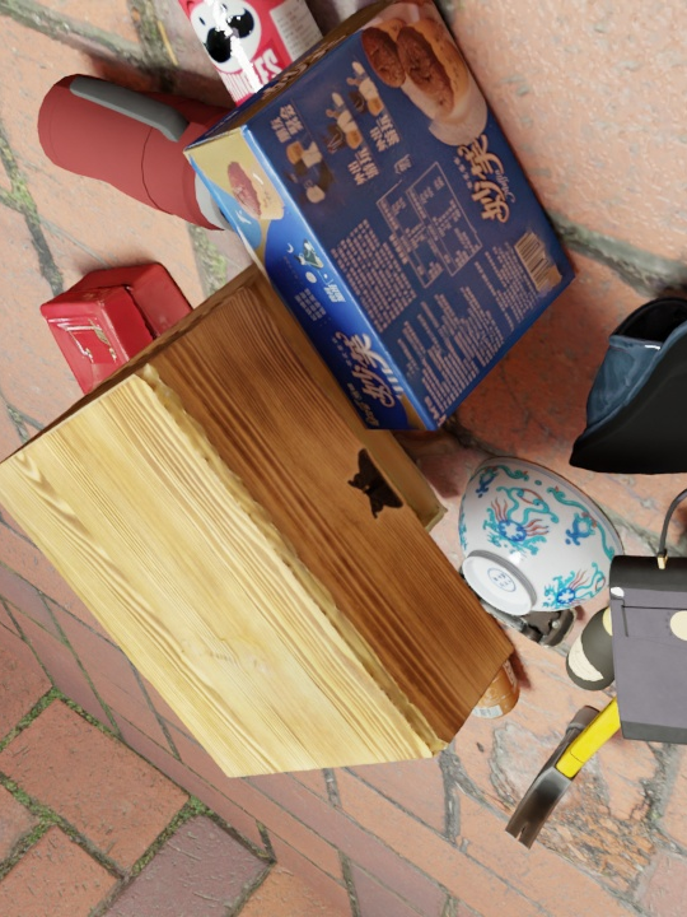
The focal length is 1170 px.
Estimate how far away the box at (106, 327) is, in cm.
114.1
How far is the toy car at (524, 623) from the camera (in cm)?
103.5
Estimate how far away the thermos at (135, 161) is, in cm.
85.8
